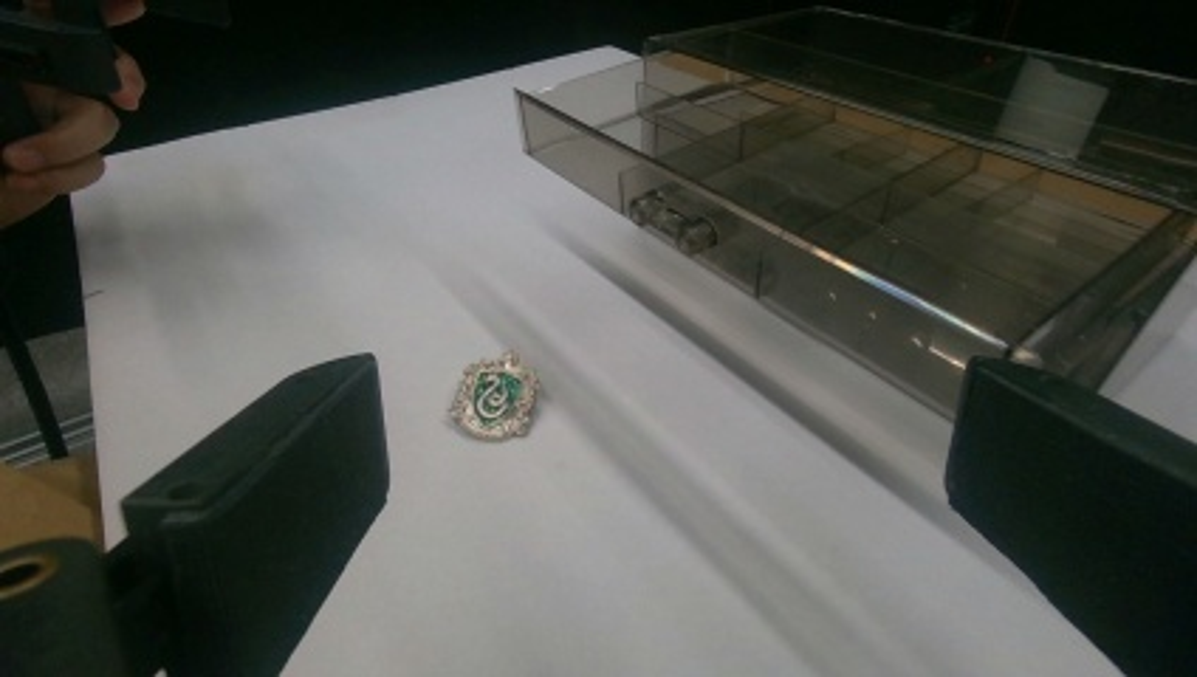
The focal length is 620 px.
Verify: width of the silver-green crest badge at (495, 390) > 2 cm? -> yes
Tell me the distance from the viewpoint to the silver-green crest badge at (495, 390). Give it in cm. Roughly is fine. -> 25 cm.
